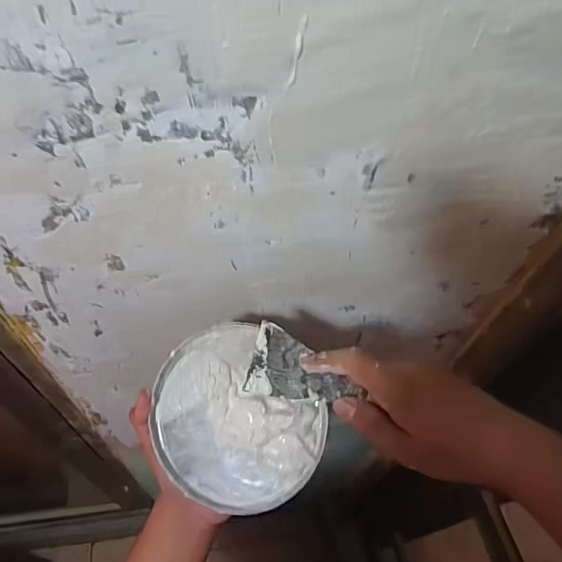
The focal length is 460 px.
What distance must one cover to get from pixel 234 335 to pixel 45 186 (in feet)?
0.677

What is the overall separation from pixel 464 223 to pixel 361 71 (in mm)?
218

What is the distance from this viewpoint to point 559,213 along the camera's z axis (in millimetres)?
475

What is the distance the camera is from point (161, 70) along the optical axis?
0.269 meters

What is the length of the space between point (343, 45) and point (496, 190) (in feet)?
0.716

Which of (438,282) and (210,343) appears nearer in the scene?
(210,343)

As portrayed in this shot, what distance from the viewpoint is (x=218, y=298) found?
49.2 centimetres

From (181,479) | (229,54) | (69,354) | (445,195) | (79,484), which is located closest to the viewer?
(229,54)

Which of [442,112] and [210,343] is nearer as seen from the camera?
[442,112]

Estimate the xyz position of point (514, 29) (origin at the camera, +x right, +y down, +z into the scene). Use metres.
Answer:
(0.140, -0.155, 0.303)

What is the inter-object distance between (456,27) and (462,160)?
12.2 centimetres

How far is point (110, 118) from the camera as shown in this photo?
11.27 inches

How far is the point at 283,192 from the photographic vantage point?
377 millimetres

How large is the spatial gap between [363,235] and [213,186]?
0.528ft

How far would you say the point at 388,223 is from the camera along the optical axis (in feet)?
1.440

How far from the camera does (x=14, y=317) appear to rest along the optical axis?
441 millimetres

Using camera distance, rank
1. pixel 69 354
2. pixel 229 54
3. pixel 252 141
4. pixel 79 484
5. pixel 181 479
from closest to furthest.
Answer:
pixel 229 54 → pixel 252 141 → pixel 181 479 → pixel 69 354 → pixel 79 484

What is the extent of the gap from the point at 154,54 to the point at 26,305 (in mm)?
295

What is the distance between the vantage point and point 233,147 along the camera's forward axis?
1.082ft

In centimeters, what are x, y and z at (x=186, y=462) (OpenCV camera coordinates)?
(-8.3, 15.5, 39.1)

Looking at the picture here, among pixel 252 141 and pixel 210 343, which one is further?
pixel 210 343

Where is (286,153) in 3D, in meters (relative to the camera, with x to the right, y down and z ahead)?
(0.002, -0.095, 0.344)

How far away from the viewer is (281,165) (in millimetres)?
354
